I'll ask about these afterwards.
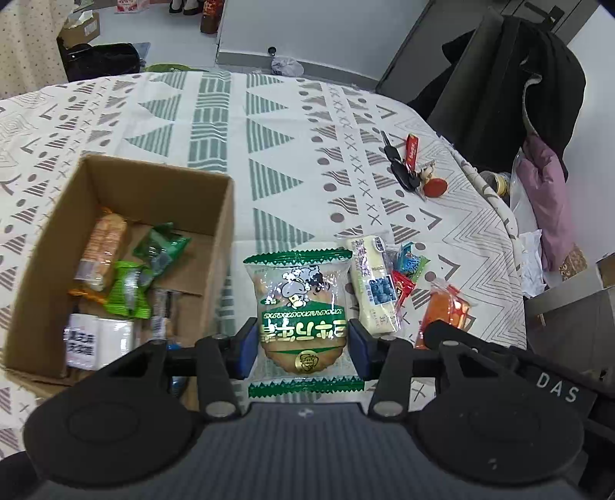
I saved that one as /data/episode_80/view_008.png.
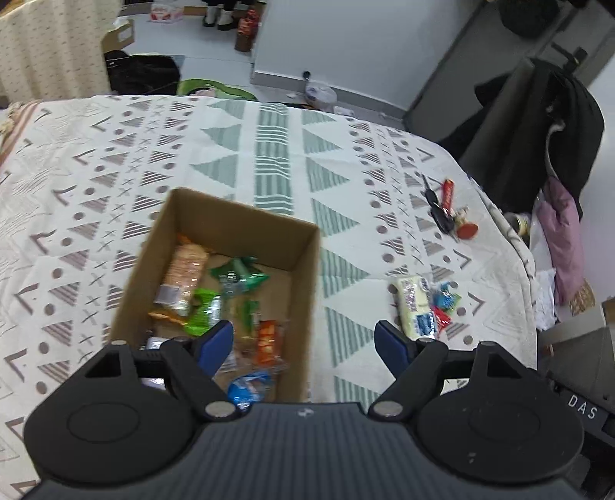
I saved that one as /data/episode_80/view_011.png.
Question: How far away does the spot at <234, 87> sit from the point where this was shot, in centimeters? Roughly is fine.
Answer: 123 cm

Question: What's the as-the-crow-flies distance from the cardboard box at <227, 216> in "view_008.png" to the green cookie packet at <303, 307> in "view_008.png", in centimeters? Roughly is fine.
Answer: 11 cm

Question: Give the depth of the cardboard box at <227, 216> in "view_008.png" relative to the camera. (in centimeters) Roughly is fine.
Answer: 22 cm

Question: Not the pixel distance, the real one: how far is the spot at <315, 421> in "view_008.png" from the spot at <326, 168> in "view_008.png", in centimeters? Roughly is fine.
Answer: 37 cm

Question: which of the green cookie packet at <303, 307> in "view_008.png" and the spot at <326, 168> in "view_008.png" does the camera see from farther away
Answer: the spot at <326, 168> in "view_008.png"

